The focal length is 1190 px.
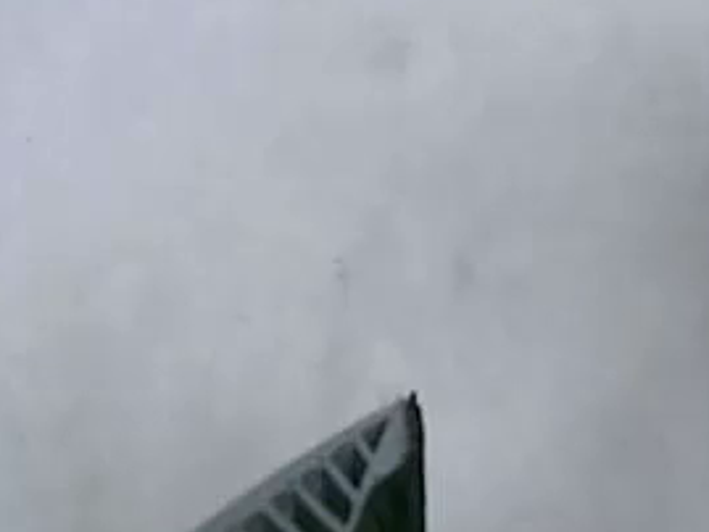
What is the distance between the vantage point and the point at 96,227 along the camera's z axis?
210 millimetres

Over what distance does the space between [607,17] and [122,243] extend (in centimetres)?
8.9

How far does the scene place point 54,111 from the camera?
22.1 cm

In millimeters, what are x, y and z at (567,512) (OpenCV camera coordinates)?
(29, 33, 159)

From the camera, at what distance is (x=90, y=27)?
223 mm

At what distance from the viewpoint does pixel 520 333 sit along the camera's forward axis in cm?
16.9

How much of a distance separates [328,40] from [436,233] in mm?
41

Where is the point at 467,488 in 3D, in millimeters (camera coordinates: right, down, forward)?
(16, 31, 167)

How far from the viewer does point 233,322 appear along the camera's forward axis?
0.192m

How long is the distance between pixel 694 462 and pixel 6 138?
138 millimetres

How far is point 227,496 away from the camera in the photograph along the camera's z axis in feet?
0.598

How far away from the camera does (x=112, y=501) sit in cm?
19.3

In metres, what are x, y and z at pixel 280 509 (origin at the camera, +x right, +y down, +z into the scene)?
(-0.007, 0.023, 0.113)

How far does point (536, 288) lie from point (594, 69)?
34 mm

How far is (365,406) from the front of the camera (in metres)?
0.177

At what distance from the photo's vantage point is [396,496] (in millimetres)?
117

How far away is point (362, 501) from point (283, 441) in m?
0.071

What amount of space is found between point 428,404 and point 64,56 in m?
0.100
